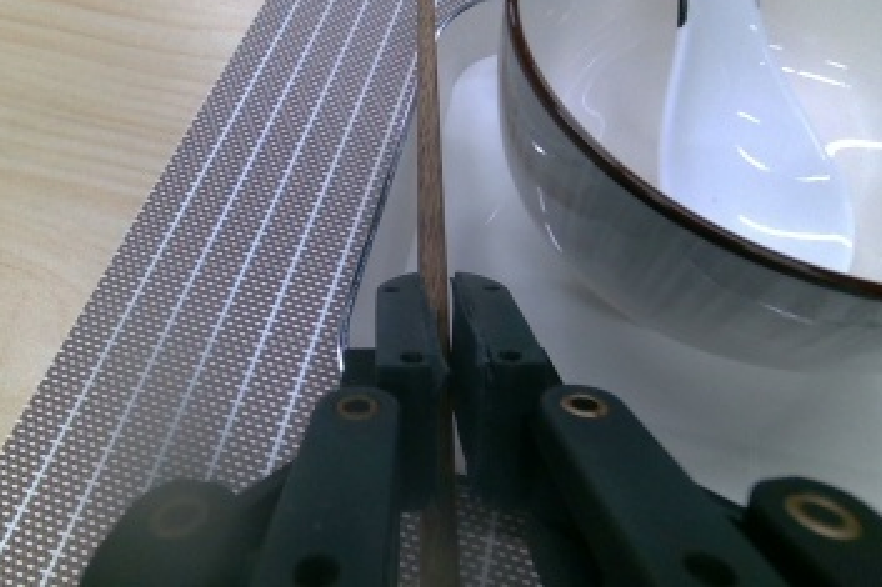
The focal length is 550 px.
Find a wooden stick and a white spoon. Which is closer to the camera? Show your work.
Wooden stick: at (438, 550), depth: about 8.2 cm
White spoon: at (748, 171), depth: about 12.0 cm
Depths: 8.2 < 12.0
Closer: wooden stick
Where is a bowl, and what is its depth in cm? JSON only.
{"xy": [773, 310], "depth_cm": 7.4}
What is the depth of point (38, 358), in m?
0.139
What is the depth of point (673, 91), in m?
0.119
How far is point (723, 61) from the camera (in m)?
0.118
